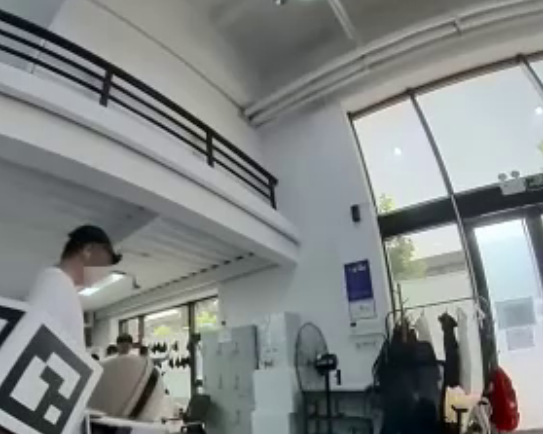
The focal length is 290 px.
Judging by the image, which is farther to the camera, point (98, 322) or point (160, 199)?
point (98, 322)

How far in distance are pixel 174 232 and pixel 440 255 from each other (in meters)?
3.020

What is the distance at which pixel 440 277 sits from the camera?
10.485ft

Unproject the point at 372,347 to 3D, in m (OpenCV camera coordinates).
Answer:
(1.153, 1.336, 2.979)

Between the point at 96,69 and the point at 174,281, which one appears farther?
the point at 174,281

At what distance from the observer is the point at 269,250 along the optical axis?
3426mm

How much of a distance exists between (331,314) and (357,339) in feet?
1.381

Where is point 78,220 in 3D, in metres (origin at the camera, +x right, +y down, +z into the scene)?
(-1.927, -0.069, 2.655)

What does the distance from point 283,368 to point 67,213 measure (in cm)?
277.7

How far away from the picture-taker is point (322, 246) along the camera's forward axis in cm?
377.9

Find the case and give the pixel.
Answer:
(115,382)

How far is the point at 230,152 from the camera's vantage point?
12.487ft

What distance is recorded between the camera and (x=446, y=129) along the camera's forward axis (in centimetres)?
378.7

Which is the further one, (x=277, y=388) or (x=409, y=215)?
(x=409, y=215)

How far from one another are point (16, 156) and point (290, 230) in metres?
2.959

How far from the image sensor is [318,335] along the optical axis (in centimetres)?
330.8

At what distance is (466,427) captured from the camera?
2.064 metres

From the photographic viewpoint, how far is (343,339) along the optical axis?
316.2 centimetres
